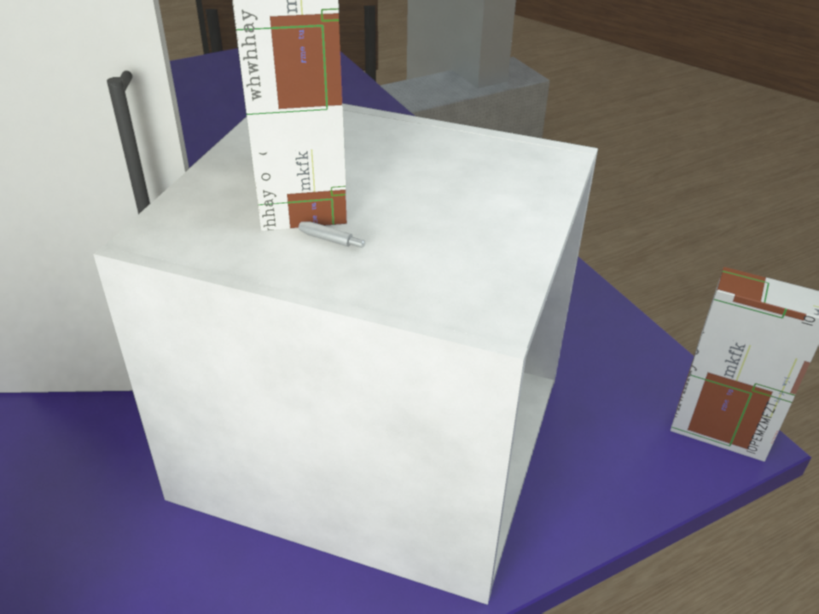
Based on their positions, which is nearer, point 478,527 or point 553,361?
point 478,527

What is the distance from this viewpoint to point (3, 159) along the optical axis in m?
0.639

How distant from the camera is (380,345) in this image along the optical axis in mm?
501

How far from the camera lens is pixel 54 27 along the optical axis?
0.574 m

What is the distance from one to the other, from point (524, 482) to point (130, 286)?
0.386 meters

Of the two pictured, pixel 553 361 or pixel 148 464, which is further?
pixel 553 361

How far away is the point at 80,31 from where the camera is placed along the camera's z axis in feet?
1.891

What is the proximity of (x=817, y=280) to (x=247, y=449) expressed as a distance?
2.345 m

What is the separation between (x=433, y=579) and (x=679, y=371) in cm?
36.3

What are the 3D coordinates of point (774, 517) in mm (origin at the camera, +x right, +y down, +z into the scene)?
(824, 475, 1829)

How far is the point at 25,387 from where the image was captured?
0.801 m

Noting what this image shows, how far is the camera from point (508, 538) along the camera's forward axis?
687 millimetres

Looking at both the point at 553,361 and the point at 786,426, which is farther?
the point at 786,426

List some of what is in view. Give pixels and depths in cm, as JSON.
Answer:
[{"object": "plug", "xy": [330, 234], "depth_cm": 54.9}]

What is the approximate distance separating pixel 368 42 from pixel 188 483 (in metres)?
1.568

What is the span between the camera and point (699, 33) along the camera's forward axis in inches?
143.22

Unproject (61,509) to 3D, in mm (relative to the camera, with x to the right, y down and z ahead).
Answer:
(-302, 176, 702)

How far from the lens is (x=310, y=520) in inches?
25.67
